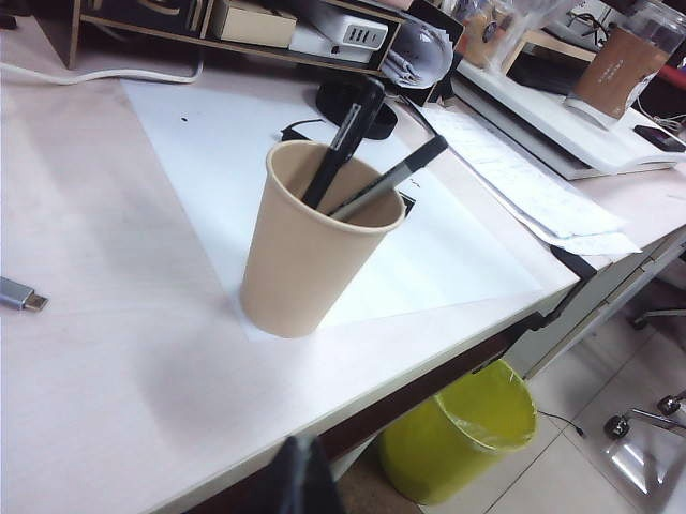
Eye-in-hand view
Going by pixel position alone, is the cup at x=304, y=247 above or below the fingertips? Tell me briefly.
In the frame, the cup at x=304, y=247 is above the fingertips.
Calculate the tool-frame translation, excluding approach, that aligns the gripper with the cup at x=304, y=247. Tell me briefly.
Move the gripper 15 mm left and 31 mm down.
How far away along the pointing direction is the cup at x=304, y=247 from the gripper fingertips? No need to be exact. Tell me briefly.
About 144 mm, forward only.
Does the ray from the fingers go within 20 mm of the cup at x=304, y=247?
No.
